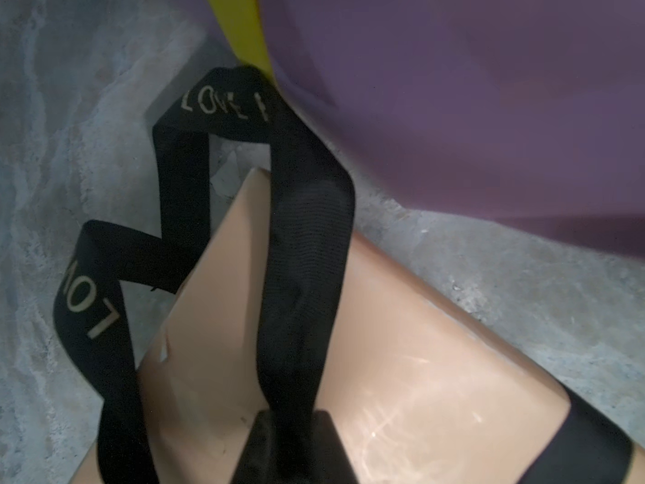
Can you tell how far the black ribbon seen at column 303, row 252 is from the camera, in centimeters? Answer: 9.0 centimeters.
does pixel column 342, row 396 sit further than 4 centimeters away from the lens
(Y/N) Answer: Y.
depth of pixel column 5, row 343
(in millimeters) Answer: 148 millimeters.
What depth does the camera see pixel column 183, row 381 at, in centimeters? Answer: 9.4 centimeters.
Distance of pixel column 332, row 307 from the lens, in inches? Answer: 3.6 inches.
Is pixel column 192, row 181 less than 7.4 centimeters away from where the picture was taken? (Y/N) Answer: N.
